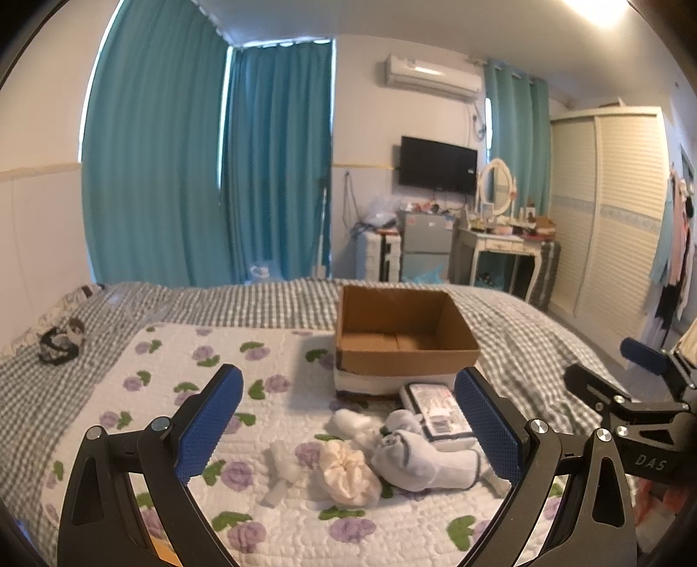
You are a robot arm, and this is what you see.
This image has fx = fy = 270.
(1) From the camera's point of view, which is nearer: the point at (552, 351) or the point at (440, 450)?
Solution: the point at (440, 450)
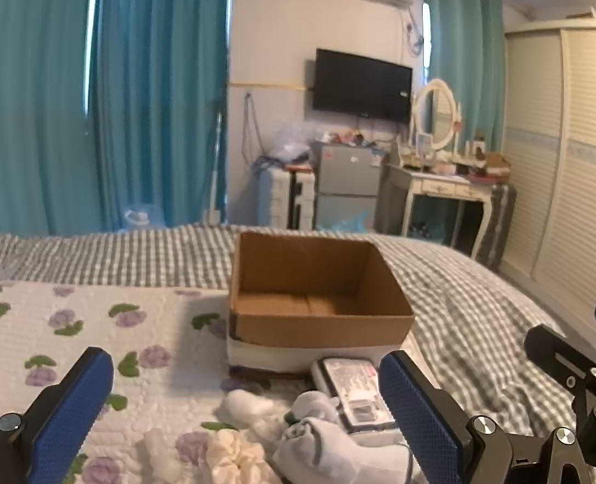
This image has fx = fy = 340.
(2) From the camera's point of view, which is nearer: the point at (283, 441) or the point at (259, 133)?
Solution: the point at (283, 441)
